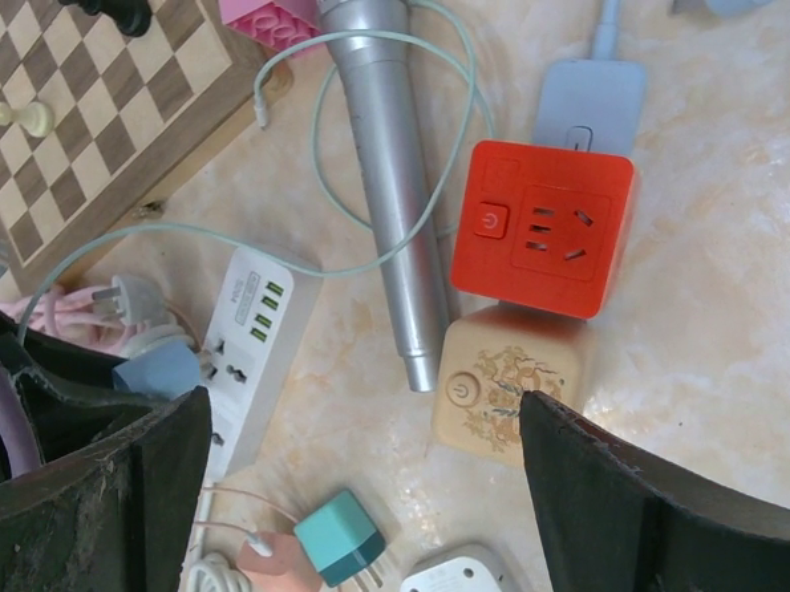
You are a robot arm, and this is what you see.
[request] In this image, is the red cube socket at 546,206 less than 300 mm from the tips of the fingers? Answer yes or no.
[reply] Yes.
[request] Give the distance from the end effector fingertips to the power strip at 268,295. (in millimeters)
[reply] 207 mm.
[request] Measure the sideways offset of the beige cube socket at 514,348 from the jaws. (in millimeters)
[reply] Right 57 mm.
